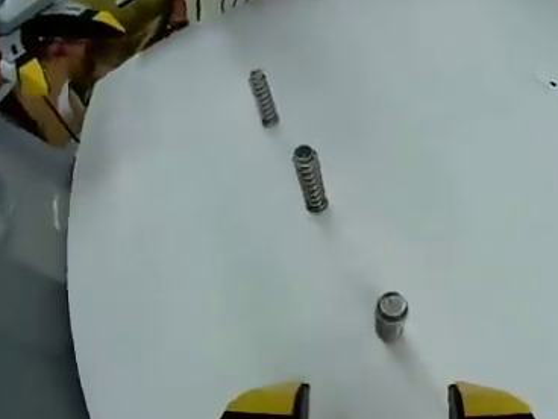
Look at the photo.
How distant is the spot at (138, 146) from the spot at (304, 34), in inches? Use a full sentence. The distance of the spot at (304, 34) from the spot at (138, 146) is about 10.0 in.
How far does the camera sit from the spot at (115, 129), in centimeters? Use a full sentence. Measured from the camera, the spot at (115, 129) is 38.6 cm away.
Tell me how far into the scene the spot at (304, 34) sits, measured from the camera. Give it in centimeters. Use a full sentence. Measured from the camera, the spot at (304, 34) is 39.8 cm away.
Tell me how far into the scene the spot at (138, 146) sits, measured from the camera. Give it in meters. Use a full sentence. The depth of the spot at (138, 146) is 0.345 m.
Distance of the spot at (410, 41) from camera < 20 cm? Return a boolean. false
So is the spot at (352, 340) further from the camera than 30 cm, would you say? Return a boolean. false
